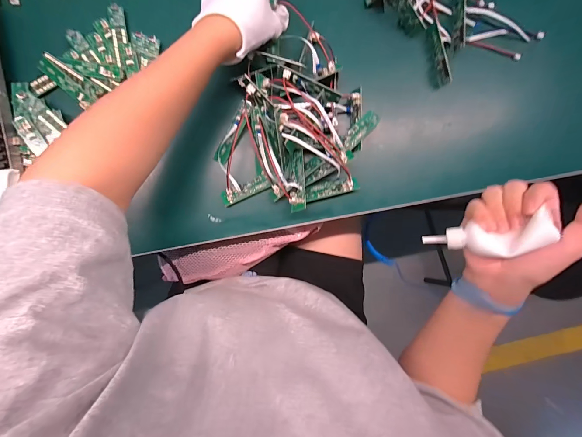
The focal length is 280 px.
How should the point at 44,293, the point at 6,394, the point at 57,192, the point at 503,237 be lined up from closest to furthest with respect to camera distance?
the point at 6,394, the point at 44,293, the point at 57,192, the point at 503,237

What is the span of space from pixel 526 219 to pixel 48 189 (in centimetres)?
38.5

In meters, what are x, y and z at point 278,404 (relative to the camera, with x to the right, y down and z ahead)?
(-0.010, 0.150, 0.223)

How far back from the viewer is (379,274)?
643 mm

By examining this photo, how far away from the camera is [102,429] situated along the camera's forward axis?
13.9cm

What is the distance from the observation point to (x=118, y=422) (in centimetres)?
14.7

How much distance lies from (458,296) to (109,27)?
1.704 ft

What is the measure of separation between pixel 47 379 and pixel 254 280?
0.29 metres

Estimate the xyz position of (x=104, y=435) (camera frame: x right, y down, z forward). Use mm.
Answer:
(-94, 109, 139)

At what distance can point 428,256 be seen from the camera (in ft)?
1.84

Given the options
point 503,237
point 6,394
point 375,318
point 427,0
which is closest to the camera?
point 6,394

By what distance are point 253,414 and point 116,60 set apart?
0.41 m

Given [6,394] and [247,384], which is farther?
[247,384]

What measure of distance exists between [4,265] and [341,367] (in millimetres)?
260

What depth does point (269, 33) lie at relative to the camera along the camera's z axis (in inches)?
12.82

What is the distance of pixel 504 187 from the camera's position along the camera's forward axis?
26.3 cm

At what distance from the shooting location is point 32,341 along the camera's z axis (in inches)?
5.73

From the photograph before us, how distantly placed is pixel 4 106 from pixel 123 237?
0.26m

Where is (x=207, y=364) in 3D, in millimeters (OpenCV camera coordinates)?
(-66, 116, 219)

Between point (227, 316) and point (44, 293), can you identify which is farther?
point (227, 316)

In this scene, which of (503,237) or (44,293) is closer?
(44,293)

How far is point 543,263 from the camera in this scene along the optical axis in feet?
0.77

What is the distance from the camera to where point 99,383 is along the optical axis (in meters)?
0.15
